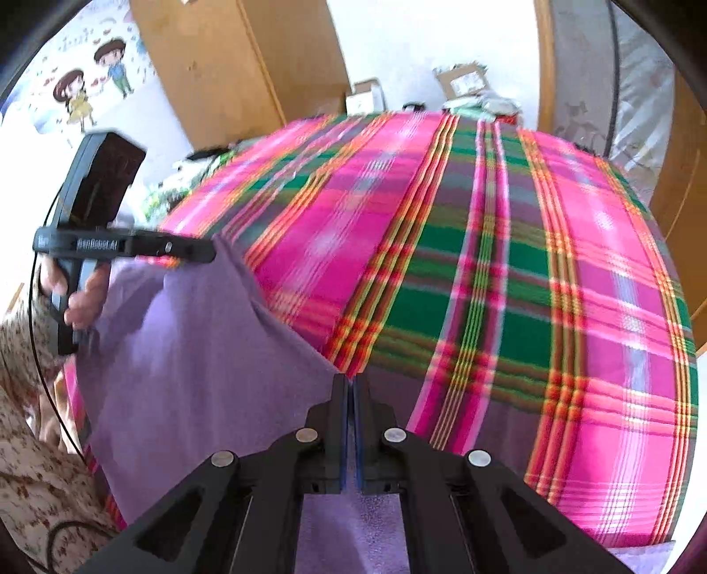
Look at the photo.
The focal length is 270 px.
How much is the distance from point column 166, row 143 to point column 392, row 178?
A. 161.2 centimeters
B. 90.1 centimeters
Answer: A
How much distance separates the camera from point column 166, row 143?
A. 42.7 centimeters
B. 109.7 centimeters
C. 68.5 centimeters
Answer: B
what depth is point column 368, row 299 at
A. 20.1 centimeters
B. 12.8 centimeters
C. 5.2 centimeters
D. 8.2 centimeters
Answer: A
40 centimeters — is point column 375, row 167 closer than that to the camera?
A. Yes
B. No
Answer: A
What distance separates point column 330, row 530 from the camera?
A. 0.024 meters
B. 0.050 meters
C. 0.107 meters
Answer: C
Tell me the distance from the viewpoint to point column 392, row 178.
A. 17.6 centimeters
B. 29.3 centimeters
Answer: B
